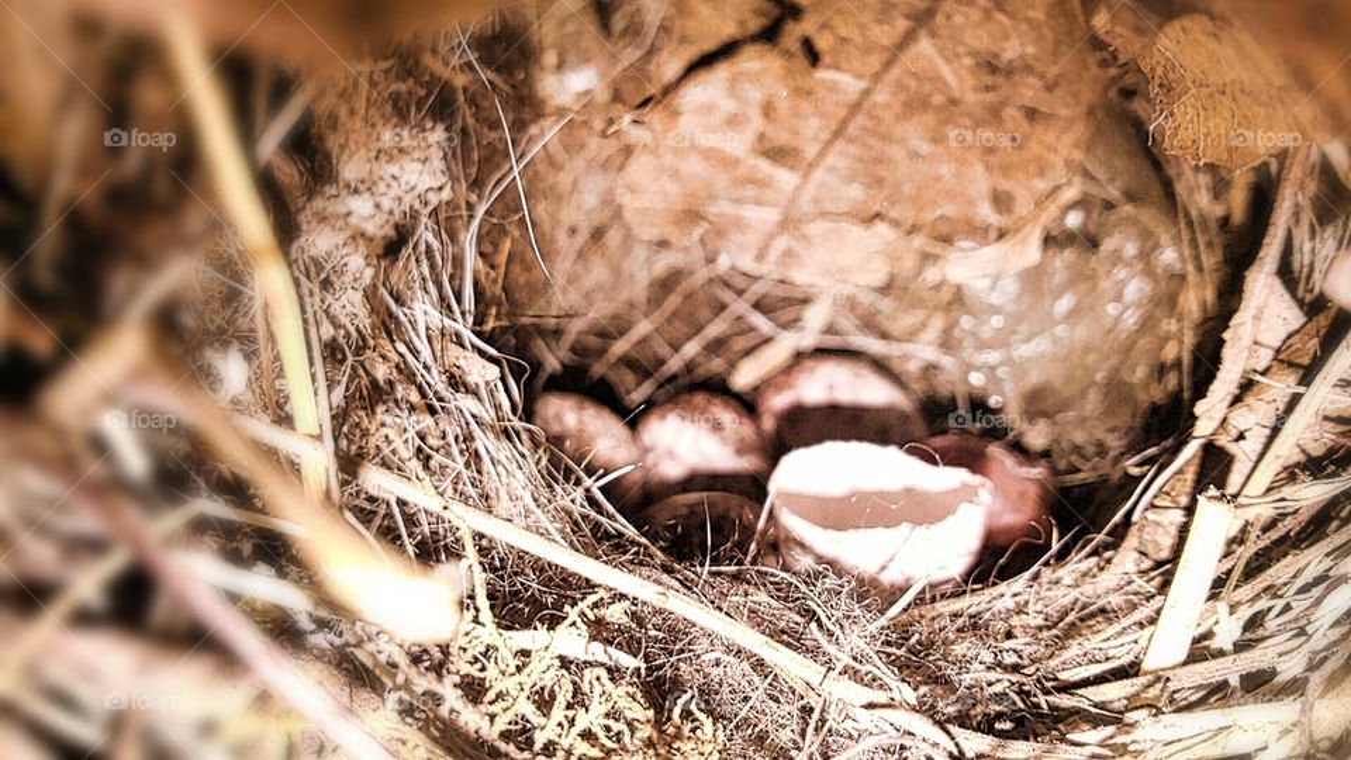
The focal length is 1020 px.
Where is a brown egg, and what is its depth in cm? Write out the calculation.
Location: (877, 514)
Endpoints: (770, 497), (984, 531)
Span in the image = sqrt((984 - 770)**2 + (531 - 497)**2) = 217 px
True span ~ 1.9 cm
Depth = focal length * true span / span in the image = 1020 * 1.9 / 217 = 8.9 cm
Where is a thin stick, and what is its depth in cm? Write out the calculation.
Location: (249, 232)
Endpoints: (178, 13), (325, 490)
Span in the image = sqrt((325 - 178)**2 + (490 - 13)**2) = 499 px
True span ~ 3.3 cm
Depth = focal length * true span / span in the image = 1020 * 3.3 / 499 = 6.7 cm
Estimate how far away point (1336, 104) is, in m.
0.073
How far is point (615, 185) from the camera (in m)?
0.094
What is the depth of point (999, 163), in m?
0.096
